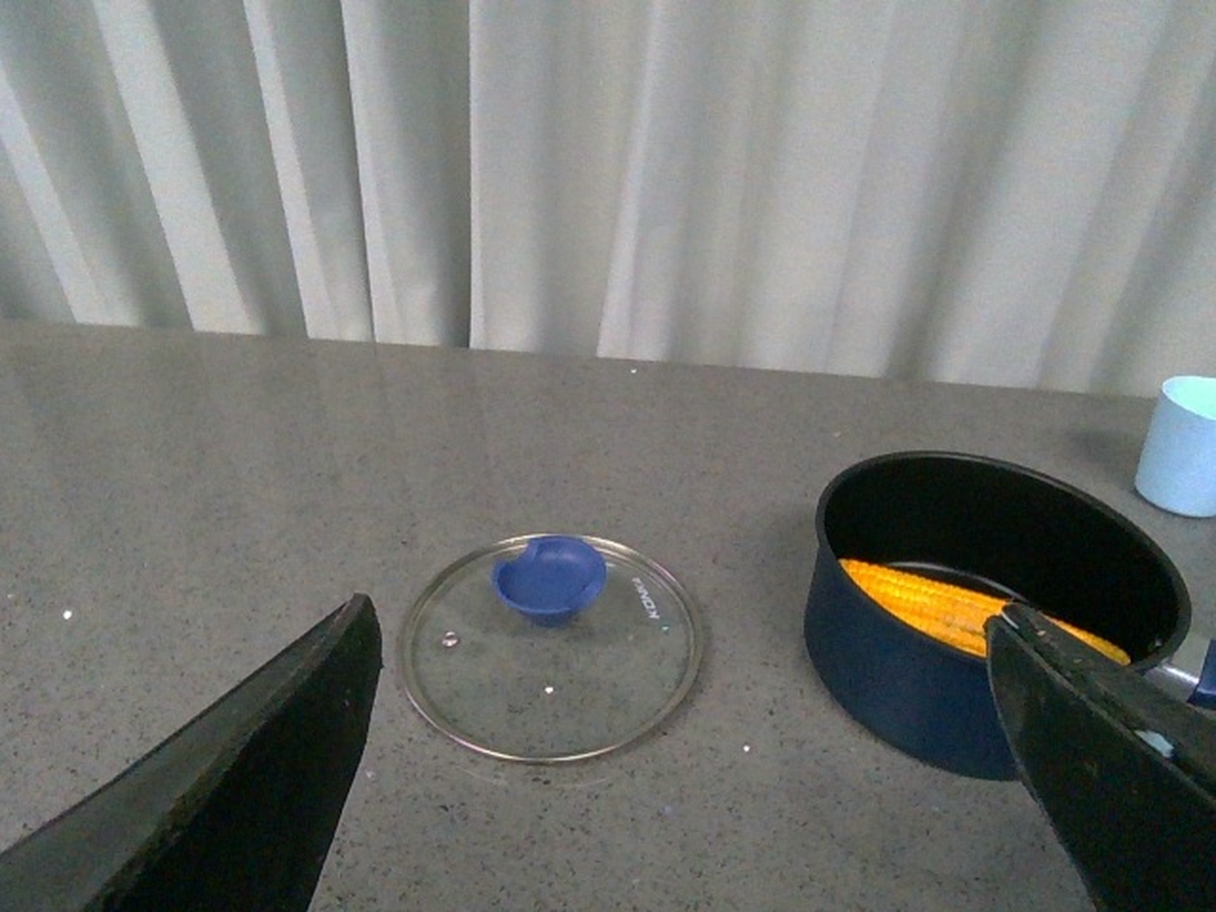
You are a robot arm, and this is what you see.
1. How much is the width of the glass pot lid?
11.7 cm
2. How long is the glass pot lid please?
16.6 cm
